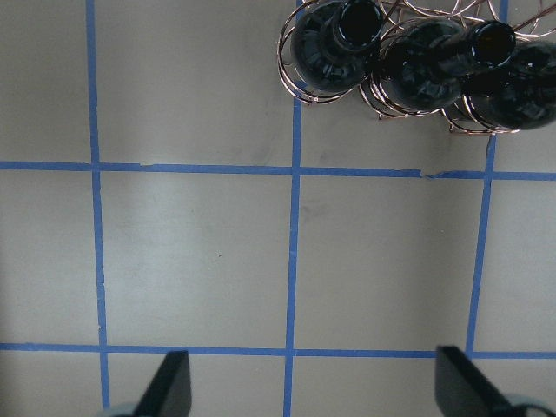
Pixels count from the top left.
Where along the depth axis is the spot at [191, 154], counting from the camera in inches? Tell me briefly.
Answer:
Maybe 19.1 in.
Depth reading at the spot at [187, 139] in inches? Tell me briefly.
Answer:
19.0 in.
For this image, determine the depth of the spot at [184, 347]. (Unit: inches) Tell me briefly.
Answer:
That's 20.7 in.
Give me the range from the camera to the spot at [241, 48]. (Unit: inches) Tell me briefly.
Answer:
18.4 in.
